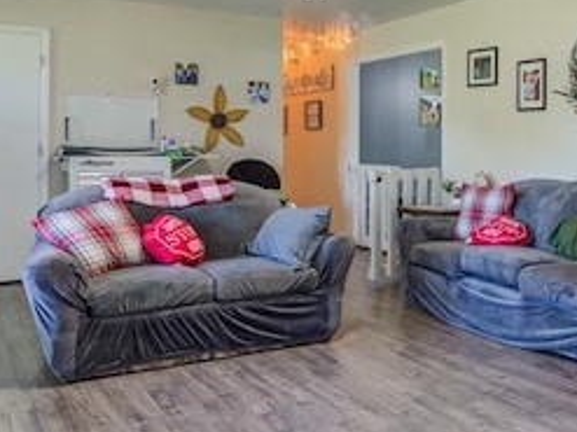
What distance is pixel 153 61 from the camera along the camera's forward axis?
6.83m

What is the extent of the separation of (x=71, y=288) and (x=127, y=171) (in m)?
2.85

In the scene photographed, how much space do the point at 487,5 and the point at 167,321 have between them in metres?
3.55

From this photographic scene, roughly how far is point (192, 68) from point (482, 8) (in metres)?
2.77

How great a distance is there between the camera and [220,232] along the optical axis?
475cm

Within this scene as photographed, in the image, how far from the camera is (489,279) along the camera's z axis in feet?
13.9

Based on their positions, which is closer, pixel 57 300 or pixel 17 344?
pixel 57 300

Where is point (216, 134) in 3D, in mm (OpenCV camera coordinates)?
(-639, -797, 7135)

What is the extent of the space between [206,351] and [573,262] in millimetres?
2074

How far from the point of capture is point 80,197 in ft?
15.4

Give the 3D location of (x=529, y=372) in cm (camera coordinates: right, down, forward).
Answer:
(121, 79, 356)

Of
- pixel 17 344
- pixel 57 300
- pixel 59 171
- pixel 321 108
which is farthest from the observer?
pixel 321 108

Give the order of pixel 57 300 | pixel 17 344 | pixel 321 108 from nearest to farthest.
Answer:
1. pixel 57 300
2. pixel 17 344
3. pixel 321 108

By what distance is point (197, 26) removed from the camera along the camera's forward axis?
695 centimetres

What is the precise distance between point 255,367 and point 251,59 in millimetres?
3998

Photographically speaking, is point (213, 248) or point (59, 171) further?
point (59, 171)

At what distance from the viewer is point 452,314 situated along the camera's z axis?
454 centimetres

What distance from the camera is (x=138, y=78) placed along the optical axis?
268 inches

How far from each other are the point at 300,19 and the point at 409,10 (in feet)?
4.11

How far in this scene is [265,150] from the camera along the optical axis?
7.29m

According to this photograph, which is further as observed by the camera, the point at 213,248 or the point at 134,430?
the point at 213,248

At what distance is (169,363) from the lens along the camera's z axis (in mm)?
4023

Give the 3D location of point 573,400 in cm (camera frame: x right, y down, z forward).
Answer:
(128, 83, 314)
